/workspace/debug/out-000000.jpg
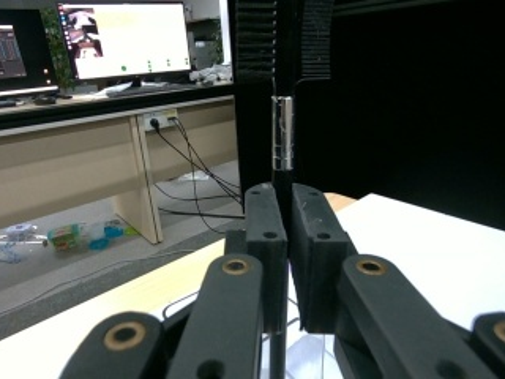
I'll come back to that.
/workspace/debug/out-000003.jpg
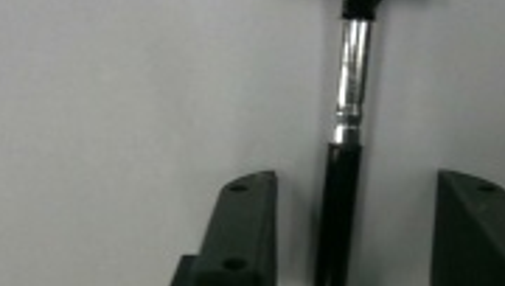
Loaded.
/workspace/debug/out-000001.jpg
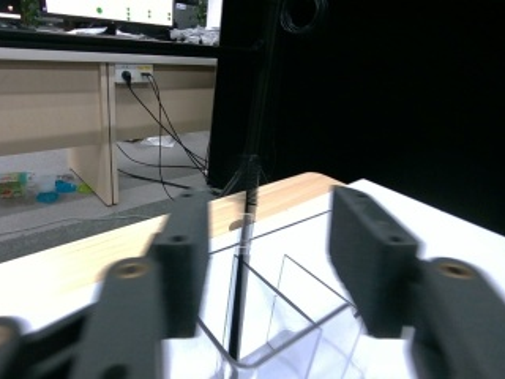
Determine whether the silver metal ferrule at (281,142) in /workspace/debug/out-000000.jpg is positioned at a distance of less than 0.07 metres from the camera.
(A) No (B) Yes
A
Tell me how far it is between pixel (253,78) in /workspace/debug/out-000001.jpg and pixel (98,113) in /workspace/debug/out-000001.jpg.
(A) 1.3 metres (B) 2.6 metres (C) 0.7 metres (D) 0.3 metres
C
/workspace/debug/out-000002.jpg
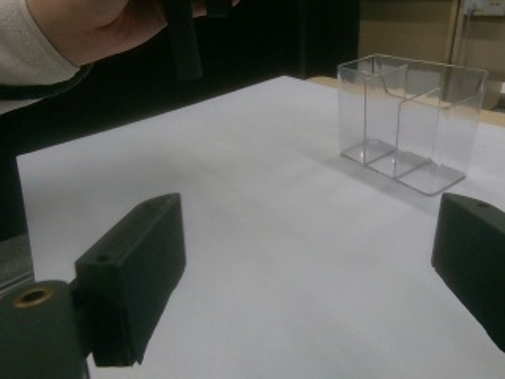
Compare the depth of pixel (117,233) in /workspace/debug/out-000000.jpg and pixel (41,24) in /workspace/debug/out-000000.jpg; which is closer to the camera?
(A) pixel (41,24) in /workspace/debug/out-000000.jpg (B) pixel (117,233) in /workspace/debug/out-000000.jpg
A
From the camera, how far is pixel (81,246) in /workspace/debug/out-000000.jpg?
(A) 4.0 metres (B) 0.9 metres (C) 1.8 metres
C
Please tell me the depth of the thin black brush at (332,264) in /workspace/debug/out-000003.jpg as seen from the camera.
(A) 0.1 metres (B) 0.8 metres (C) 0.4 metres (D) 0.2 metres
A
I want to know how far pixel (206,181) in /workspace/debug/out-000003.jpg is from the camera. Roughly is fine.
0.1 metres
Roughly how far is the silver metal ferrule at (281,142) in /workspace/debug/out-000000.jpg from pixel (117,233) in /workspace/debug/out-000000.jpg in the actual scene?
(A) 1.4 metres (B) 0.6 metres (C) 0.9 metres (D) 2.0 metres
D
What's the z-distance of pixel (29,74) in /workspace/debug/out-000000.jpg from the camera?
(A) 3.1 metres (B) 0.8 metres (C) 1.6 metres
C
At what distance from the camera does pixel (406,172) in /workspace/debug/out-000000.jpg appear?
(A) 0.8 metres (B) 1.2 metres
B
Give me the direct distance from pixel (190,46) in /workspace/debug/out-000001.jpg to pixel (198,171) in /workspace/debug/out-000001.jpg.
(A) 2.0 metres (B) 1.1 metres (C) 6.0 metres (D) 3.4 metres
B
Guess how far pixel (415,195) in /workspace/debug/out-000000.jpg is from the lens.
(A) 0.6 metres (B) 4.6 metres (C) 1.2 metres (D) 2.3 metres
C
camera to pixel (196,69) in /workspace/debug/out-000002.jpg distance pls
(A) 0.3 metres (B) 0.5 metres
A
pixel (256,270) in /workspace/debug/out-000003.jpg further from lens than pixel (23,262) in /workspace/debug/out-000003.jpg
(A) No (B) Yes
A
